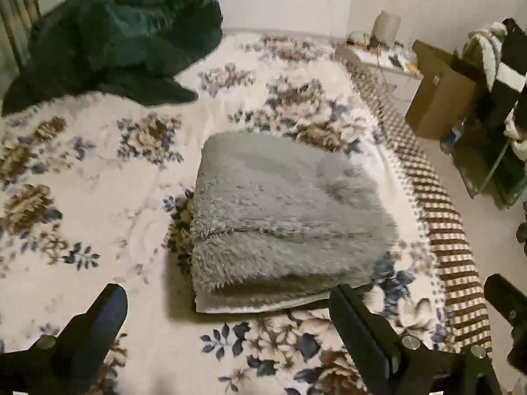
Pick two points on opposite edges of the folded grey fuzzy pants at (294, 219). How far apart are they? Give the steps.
Real size ≈ 24.7 cm
Opposite edges: (294, 141), (294, 305)
Apparent size = 305 - 141 = 164 px
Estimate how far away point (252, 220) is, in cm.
30.4
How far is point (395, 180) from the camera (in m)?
0.586
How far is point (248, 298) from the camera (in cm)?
34.5
